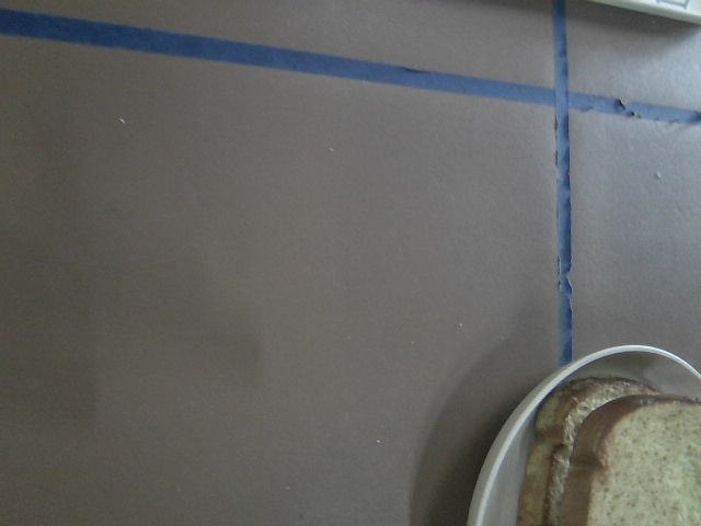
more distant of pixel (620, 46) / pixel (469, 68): pixel (620, 46)
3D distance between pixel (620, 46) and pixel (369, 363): 25 centimeters
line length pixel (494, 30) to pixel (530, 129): 6 centimeters
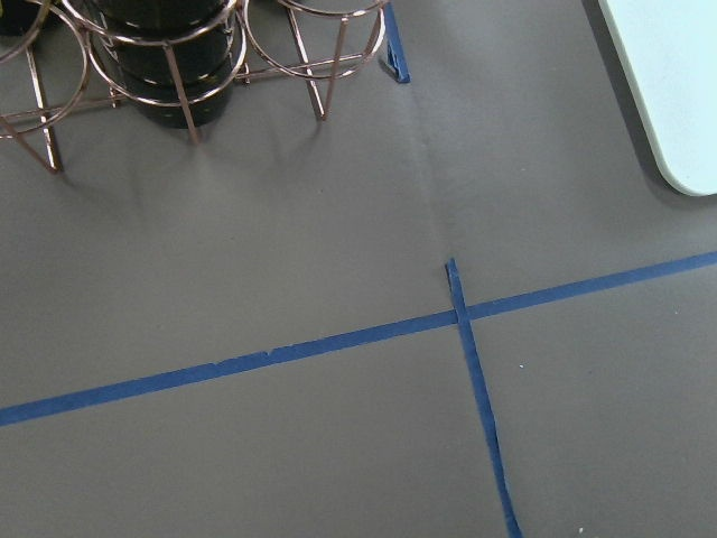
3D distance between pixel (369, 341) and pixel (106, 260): 17 centimeters
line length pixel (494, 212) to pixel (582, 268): 8 centimeters
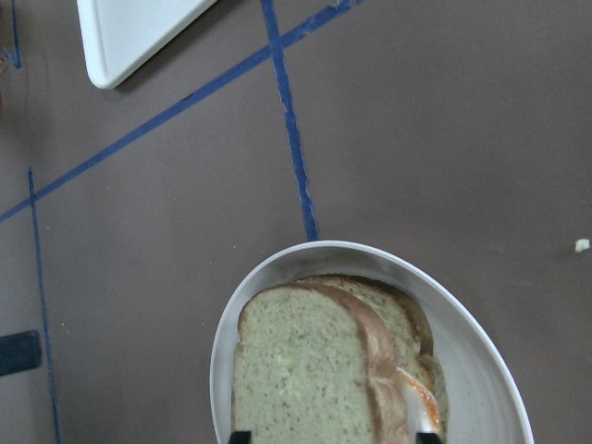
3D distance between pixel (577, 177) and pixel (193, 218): 29 centimeters
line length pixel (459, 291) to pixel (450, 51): 14 centimeters
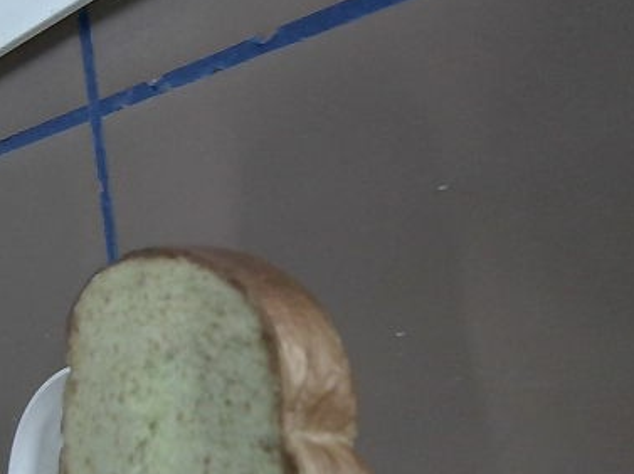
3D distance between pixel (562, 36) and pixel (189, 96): 19 centimeters
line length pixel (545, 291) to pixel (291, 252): 12 centimeters
